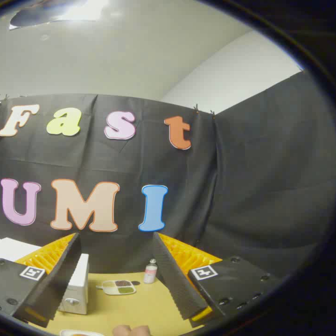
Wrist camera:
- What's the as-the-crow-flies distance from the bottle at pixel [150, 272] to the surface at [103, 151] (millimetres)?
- 801 mm.
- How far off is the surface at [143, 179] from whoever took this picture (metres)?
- 0.834 m.
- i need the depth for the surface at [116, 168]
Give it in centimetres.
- 78.0 cm.
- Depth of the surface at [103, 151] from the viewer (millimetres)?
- 772 mm.
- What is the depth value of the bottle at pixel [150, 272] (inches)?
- 23.5 in.
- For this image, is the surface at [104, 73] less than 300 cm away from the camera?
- Yes.
